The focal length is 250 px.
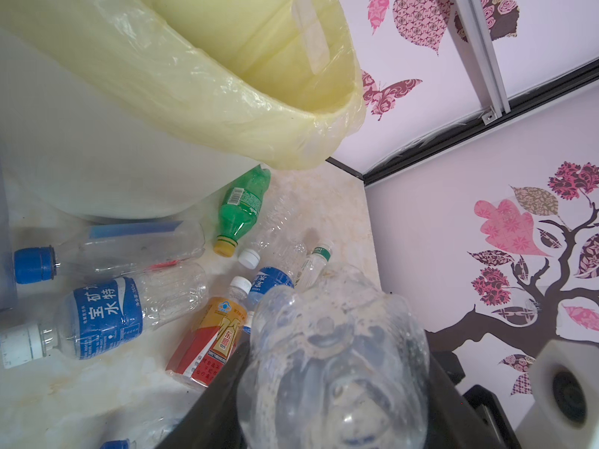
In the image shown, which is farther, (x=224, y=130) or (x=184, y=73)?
(x=224, y=130)

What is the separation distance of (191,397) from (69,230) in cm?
23.5

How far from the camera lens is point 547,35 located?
425 millimetres

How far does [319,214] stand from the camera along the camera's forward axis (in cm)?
62.1

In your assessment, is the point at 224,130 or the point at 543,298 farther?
the point at 543,298

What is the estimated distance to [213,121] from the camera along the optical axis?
0.467 ft

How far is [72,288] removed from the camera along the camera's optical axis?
0.301m

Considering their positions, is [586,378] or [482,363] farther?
[482,363]

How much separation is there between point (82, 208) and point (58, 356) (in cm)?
13.8

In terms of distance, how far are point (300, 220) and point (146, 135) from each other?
414 millimetres

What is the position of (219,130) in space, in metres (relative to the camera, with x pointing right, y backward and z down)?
(-0.045, -0.150, -0.052)

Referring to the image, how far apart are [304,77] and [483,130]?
23.74 inches

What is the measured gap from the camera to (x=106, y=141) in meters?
0.181

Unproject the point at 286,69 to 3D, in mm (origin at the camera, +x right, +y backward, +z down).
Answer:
(-14, -309, -181)

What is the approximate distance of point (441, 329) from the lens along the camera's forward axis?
0.654 m

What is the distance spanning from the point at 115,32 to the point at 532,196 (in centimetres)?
77.0

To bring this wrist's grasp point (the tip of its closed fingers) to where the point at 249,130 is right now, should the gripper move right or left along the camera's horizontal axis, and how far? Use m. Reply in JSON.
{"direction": "left", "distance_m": 0.040}

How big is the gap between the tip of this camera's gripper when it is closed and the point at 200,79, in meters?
0.125

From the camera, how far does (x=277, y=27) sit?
0.992 feet

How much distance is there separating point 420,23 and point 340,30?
11.15 inches

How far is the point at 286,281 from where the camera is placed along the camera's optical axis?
0.414 meters

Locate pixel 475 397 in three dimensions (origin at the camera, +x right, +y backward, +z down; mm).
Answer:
(122, -165, 111)

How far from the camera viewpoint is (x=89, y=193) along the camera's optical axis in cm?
25.7

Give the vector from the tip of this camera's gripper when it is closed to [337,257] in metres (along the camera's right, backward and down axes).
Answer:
(0.089, -0.528, 0.029)

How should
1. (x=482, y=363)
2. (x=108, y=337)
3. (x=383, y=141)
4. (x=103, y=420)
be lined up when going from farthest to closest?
(x=383, y=141) → (x=482, y=363) → (x=103, y=420) → (x=108, y=337)

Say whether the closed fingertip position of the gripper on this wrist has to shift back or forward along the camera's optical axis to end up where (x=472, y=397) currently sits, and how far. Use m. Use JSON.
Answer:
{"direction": "forward", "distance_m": 0.070}

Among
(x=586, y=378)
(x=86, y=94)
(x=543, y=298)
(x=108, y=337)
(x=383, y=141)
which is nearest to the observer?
(x=586, y=378)
